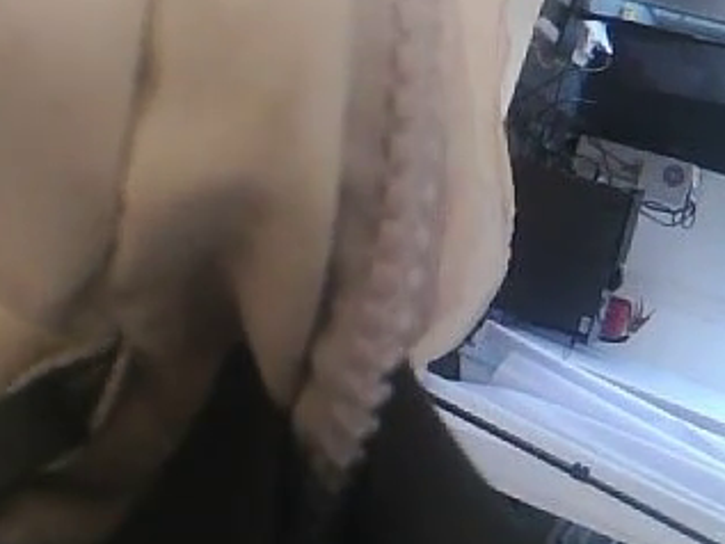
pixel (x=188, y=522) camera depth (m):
0.083
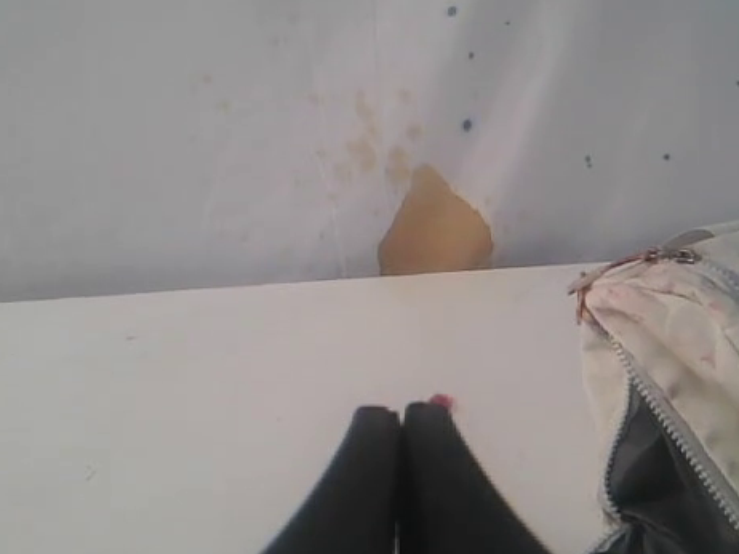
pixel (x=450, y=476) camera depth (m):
0.093
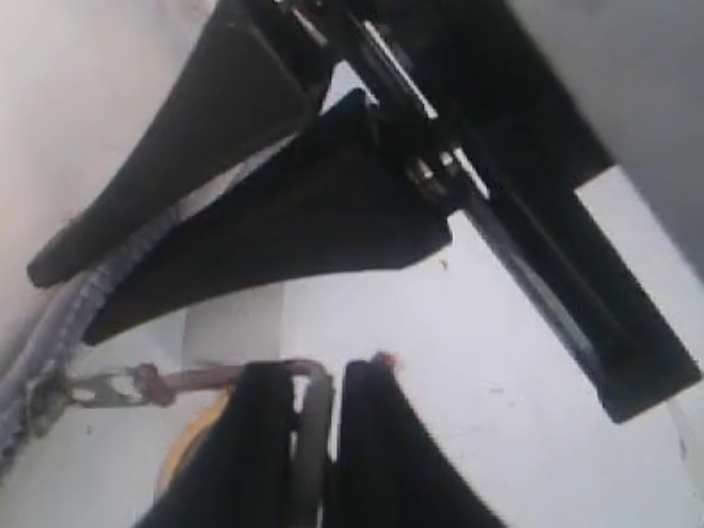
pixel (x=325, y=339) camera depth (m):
0.391
